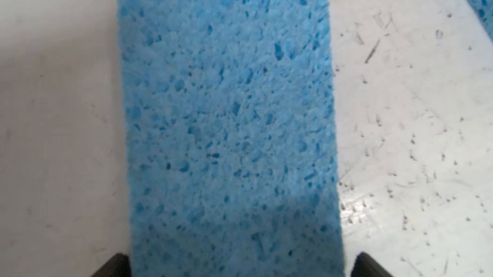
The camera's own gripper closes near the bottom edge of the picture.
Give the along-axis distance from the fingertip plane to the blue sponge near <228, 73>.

I'd say 2.5 centimeters.

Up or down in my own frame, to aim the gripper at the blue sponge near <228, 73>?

Shift up.

